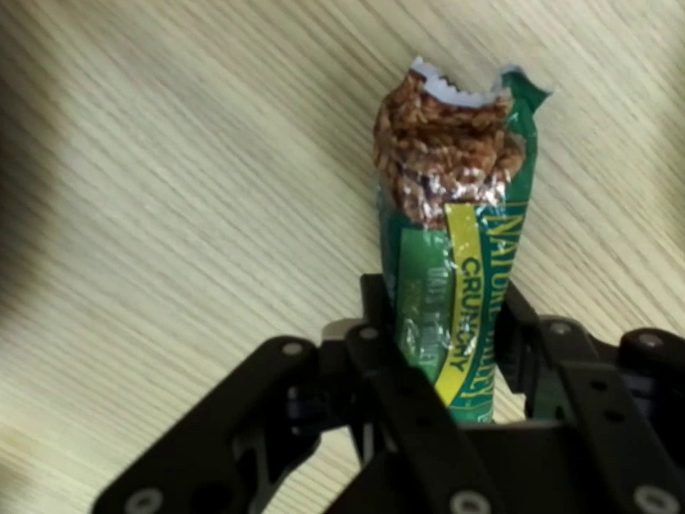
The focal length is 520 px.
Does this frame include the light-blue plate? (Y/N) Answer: N
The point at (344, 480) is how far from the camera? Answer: 9.4in
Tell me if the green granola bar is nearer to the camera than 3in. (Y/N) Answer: N
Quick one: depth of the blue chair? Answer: I'd need a view that shows the blue chair, and this one doesn't.
